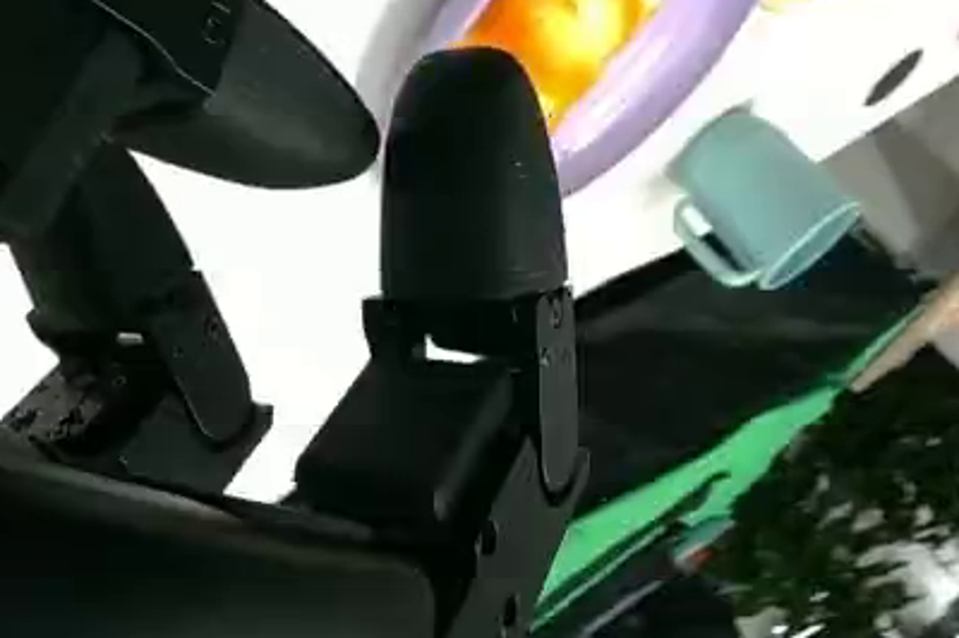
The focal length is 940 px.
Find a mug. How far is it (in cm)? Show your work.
Position in the image: (758, 202)
Endpoints: (688, 144), (812, 268)
Span in the image = √((812 − 688)² + (268 − 144)²) = 175 px
Real span ≈ 11.2 cm
Depth = focal length × real span ÷ span in the image = 940 × 11.2 ÷ 175 = 60.2 cm
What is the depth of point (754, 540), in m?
4.11
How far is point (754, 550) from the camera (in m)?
4.10
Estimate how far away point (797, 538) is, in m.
4.03
